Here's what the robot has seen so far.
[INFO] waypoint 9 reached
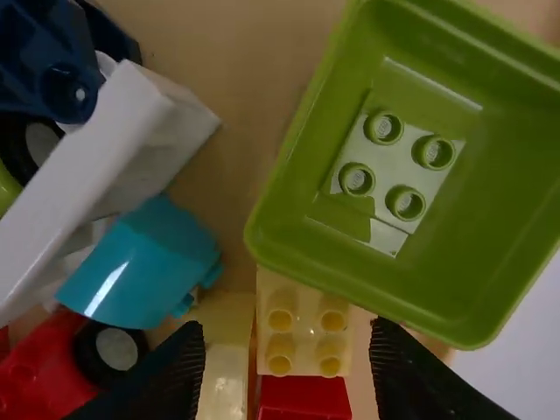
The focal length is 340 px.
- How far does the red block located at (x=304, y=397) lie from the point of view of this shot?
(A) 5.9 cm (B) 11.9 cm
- (B) 11.9 cm
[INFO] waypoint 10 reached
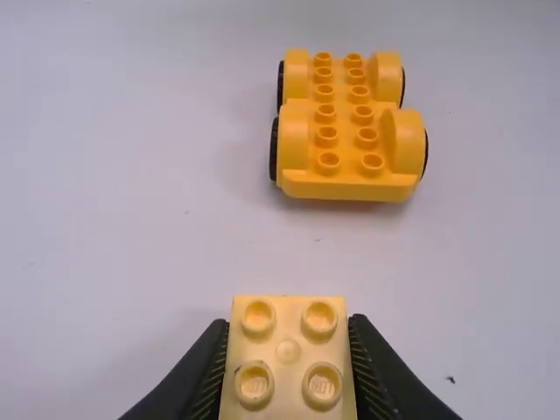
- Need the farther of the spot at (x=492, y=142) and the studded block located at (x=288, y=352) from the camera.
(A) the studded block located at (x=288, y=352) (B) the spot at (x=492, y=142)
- (B) the spot at (x=492, y=142)
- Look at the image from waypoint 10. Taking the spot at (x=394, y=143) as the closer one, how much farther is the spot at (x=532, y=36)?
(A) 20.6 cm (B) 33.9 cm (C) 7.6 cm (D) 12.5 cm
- (D) 12.5 cm
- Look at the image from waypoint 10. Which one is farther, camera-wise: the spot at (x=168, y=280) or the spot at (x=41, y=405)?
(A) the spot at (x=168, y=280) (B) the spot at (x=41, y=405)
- (A) the spot at (x=168, y=280)
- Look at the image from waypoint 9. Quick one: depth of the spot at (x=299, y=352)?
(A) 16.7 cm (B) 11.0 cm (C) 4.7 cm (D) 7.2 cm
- (B) 11.0 cm
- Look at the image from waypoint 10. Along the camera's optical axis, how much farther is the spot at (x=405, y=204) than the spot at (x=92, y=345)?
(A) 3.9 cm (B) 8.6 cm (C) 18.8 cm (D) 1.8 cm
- (A) 3.9 cm
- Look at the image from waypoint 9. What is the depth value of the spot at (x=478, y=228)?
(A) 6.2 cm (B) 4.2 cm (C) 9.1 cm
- (C) 9.1 cm
